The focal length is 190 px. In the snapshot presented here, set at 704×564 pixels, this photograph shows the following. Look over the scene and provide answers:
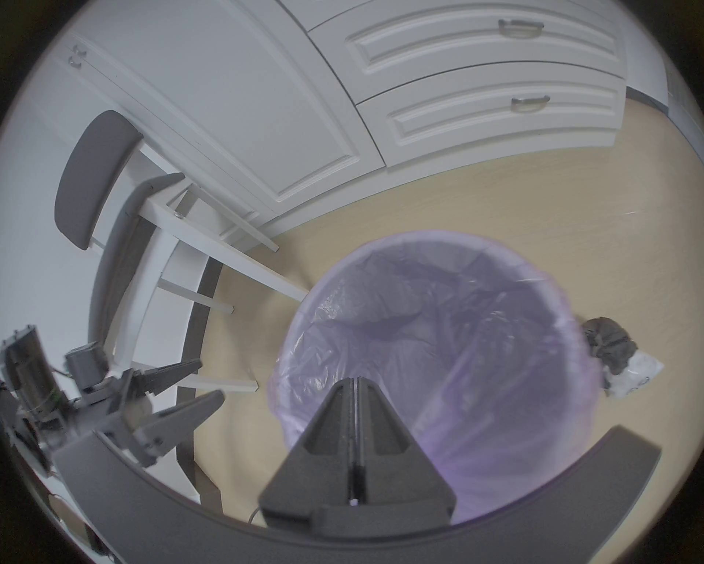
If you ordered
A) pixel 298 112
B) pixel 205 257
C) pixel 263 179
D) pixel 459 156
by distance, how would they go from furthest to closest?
1. pixel 205 257
2. pixel 263 179
3. pixel 459 156
4. pixel 298 112

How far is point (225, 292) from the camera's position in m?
0.819

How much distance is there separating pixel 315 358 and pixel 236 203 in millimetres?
636

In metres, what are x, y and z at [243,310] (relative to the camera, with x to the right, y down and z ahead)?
(-0.422, 0.108, 0.677)

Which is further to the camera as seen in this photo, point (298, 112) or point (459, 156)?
point (459, 156)

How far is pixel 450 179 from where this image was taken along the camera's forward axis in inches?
17.42

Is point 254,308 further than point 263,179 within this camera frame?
Yes

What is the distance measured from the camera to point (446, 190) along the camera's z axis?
0.435m

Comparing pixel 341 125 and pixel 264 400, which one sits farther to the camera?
pixel 264 400

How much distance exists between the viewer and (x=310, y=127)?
36.0 cm

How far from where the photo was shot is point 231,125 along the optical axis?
32.5 cm

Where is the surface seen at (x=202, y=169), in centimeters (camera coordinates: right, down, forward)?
(-44.5, -33.7, 42.3)

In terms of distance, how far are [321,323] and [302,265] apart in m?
0.442

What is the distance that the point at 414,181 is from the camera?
50.1cm

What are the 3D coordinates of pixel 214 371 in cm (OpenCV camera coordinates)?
(-57.7, 37.2, 64.8)

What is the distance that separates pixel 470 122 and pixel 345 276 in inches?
18.77

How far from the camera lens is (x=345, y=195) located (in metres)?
0.565

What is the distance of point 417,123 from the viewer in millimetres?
339

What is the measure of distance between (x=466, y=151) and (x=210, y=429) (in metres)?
1.294

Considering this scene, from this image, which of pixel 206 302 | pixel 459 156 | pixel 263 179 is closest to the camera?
pixel 459 156

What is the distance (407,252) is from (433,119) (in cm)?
40.4

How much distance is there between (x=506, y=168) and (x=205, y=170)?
846 mm

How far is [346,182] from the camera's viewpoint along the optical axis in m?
0.516
